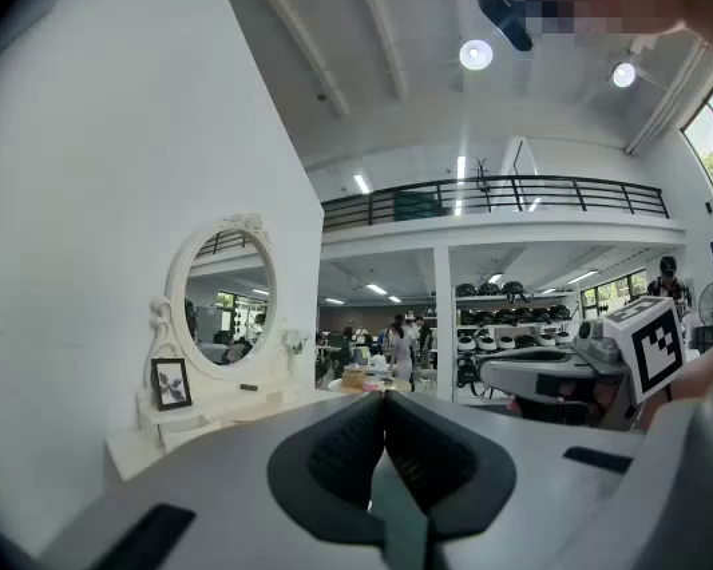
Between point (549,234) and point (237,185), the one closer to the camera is point (237,185).
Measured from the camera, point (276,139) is 1.10 meters away.
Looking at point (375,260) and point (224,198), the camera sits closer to point (224,198).
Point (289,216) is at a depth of 1.24 meters.
